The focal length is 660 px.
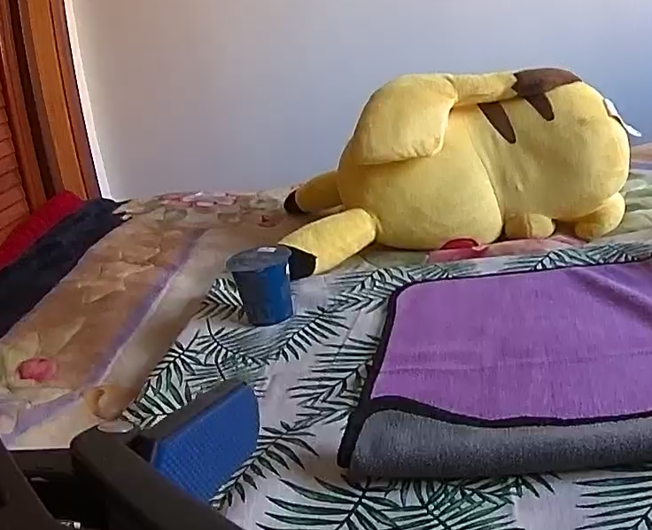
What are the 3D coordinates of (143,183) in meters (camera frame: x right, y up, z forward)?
(-0.599, 0.255, 2.079)

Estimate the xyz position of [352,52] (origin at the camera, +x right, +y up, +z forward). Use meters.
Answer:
(0.059, 0.590, 1.783)

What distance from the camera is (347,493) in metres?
0.413

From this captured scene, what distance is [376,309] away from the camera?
0.665m

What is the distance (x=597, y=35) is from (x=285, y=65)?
884 millimetres

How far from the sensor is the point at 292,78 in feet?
6.059

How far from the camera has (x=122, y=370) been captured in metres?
0.650

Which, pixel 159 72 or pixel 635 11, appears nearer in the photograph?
pixel 635 11

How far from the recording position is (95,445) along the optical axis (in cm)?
9.7

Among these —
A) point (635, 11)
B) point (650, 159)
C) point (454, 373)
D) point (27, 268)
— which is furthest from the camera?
point (635, 11)

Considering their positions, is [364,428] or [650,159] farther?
[650,159]

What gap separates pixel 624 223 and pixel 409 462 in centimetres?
54.9

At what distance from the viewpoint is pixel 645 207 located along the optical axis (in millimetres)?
821

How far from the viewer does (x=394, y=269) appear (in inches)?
29.21

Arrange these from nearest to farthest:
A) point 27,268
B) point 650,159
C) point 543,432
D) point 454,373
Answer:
point 543,432 < point 454,373 < point 27,268 < point 650,159

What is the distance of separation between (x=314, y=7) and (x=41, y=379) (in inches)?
55.79

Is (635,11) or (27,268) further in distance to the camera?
(635,11)

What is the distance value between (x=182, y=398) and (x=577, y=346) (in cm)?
33.9

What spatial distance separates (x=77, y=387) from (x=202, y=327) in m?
0.147

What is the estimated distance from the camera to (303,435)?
0.469 meters

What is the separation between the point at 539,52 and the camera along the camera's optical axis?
1.673 metres

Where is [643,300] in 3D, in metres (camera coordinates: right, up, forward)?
(0.285, -0.034, 0.548)

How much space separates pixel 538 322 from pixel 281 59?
4.782ft
